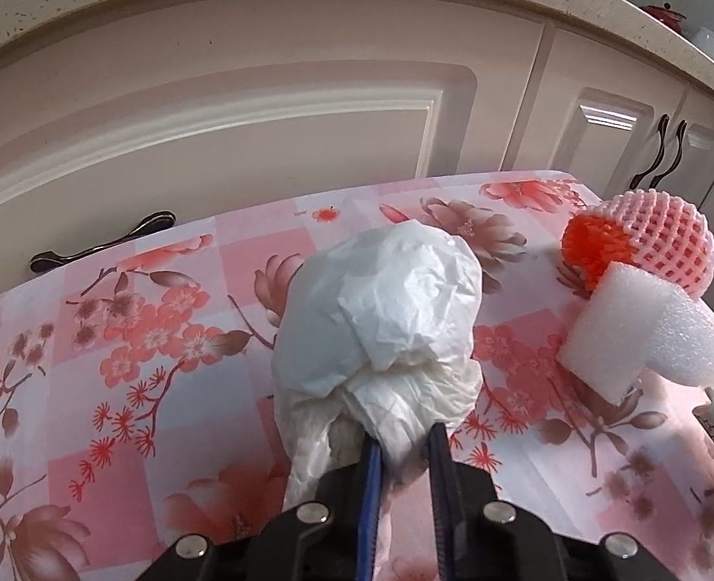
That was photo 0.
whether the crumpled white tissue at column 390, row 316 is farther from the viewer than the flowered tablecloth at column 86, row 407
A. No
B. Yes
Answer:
A
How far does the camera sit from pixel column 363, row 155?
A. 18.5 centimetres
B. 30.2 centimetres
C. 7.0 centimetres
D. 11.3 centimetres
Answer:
B
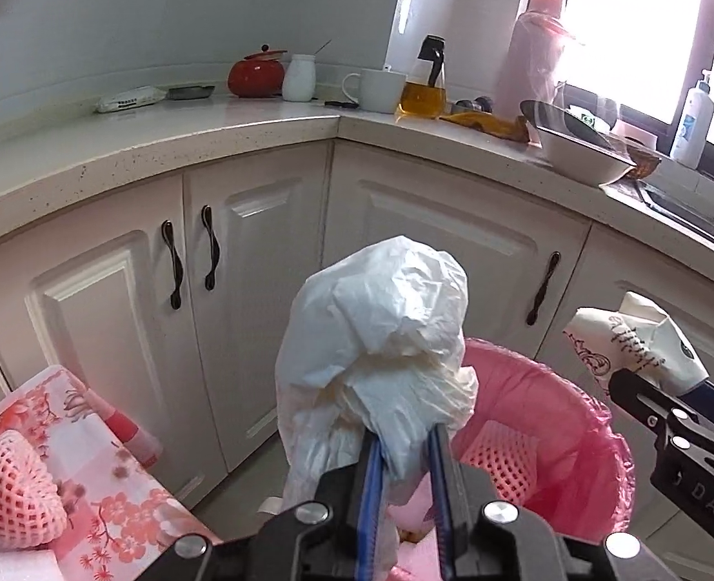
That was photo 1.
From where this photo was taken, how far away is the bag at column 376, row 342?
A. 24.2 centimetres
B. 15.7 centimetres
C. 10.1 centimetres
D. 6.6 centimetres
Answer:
C
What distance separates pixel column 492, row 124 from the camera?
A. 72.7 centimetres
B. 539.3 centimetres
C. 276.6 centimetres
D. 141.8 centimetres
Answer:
A
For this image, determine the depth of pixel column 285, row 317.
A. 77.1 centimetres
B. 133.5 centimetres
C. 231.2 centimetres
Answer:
A
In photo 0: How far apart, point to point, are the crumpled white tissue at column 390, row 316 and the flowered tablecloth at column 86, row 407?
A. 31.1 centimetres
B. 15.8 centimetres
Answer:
B
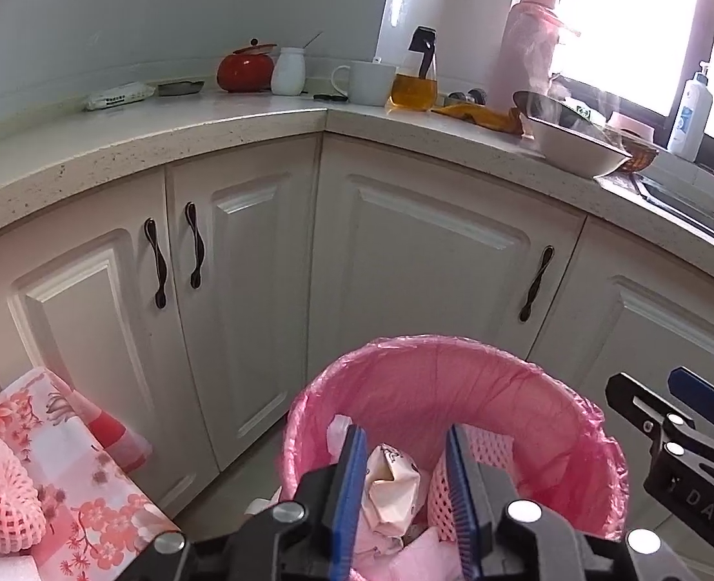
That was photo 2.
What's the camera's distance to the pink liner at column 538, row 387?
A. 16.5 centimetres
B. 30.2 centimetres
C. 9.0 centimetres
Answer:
B
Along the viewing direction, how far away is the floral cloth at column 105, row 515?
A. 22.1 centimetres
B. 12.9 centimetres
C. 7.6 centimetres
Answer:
A
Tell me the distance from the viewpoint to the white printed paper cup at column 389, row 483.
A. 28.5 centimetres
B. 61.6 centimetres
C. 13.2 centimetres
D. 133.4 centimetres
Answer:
A
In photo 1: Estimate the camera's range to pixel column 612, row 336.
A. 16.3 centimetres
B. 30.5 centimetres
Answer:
A
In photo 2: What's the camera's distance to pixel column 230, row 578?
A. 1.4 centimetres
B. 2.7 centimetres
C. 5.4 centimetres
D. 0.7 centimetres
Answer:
C
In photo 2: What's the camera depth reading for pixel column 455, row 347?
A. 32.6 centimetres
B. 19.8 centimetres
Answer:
A
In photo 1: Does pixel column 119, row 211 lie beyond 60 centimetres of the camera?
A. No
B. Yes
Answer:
A
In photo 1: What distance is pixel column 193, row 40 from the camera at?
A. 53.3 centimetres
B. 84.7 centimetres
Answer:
B
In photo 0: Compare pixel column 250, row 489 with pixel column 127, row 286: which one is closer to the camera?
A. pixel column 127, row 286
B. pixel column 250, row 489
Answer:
B
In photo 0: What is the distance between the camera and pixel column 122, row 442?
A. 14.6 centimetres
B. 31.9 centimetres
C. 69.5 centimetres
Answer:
A
